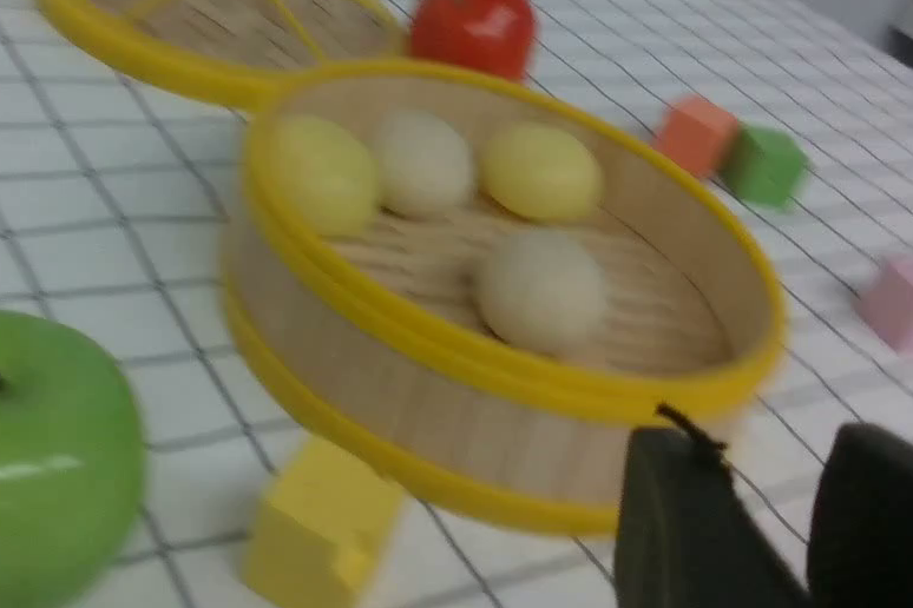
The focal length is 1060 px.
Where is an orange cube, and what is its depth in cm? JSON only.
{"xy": [700, 126], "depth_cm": 62.7}
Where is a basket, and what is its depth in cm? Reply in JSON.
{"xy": [490, 423], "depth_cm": 34.0}
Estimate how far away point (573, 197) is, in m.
0.475
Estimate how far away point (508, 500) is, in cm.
35.6
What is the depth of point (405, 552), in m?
0.342
